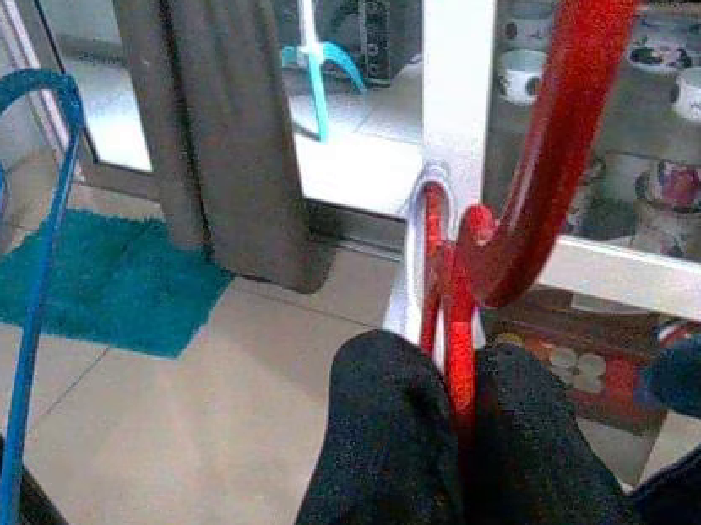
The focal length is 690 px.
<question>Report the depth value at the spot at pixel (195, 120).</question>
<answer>Approximately 107.3 centimetres.</answer>
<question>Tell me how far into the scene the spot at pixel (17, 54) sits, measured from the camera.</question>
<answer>I'd estimate 146.1 centimetres.</answer>
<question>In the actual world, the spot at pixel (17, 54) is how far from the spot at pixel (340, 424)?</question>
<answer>It comes to 160.6 centimetres.</answer>
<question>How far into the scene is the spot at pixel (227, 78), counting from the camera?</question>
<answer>Roughly 100.3 centimetres.</answer>
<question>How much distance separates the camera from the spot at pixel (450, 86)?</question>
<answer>About 63.5 centimetres from the camera.</answer>
